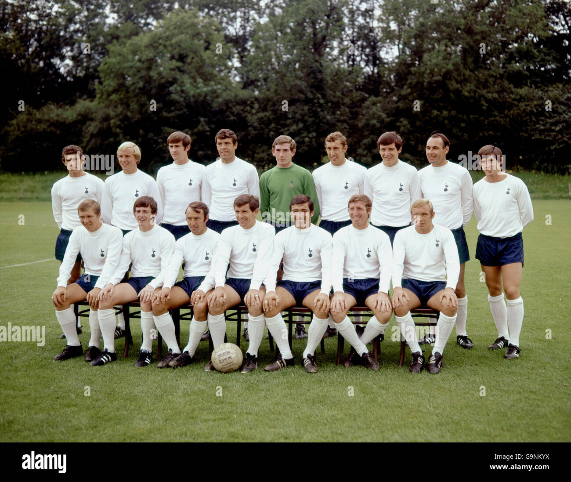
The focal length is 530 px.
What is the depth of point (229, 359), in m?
4.83
